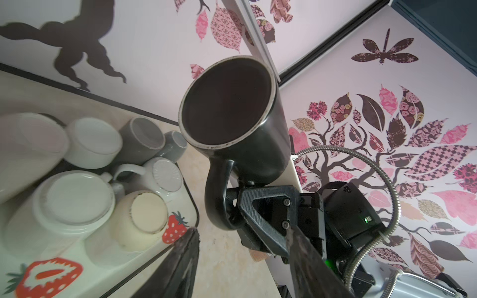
Input: What distance lies between the mug located at (158, 177) and the tips of the gripper? Reply in plain English.
Output: My estimate: 29 cm.
Input: Would lining up on the white strawberry tray located at (68, 276) mean heading right? Return a boolean.
Output: False
Input: Moving forward 4 cm along where it's aimed, does the hand stay short of the white strawberry tray located at (68, 276)? Return a boolean.
Output: True
Input: The white strawberry tray located at (68, 276) relative to the end effector axis, up/down, as seen from the wrist camera? Reply in plain English.
Output: 17 cm down in the tool frame.
